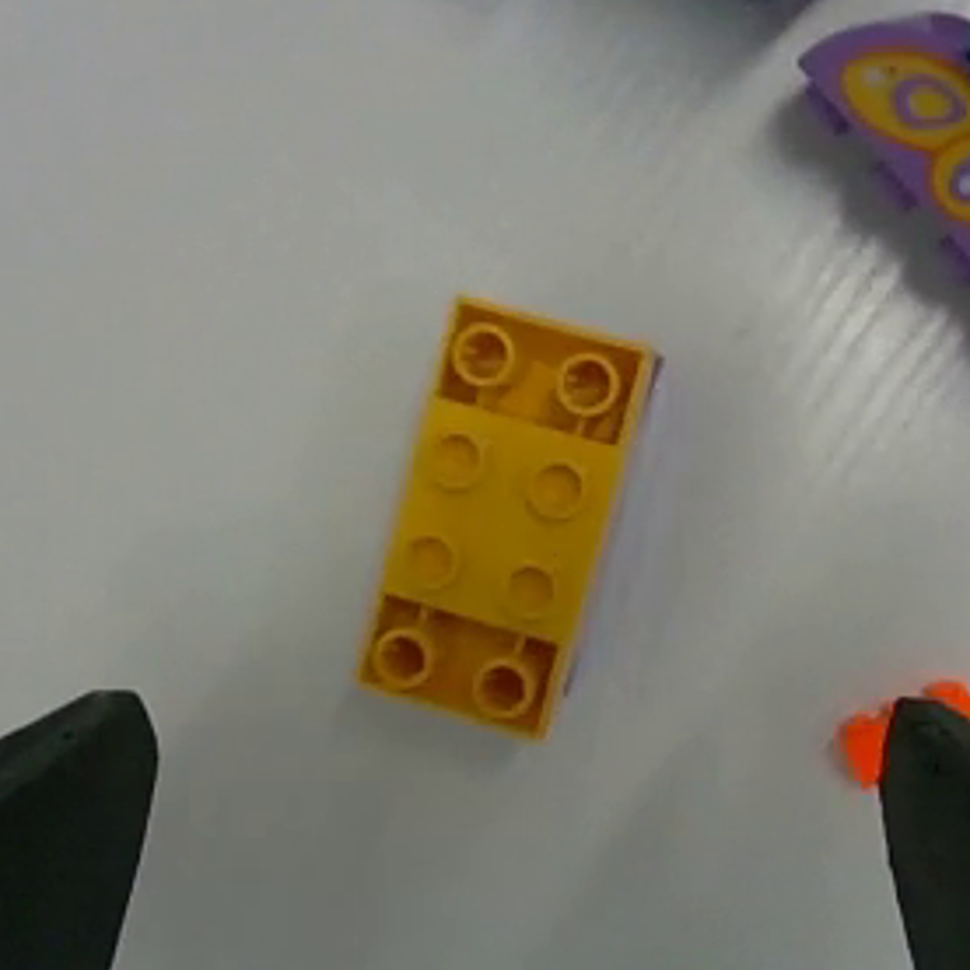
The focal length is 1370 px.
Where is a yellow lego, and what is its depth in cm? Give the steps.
Location: (534, 418)
Edge pixels: (453, 712), (559, 324)
Size in the image = √((559 − 453)² + (712 − 324)²) = 402 px
Physical size ≈ 6.2 cm
Depth = focal length × physical size / size in the image = 1370 × 6.2 / 402 = 21.1 cm
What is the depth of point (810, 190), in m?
0.235
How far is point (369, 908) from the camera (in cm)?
25.9
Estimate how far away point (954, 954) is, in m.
0.123
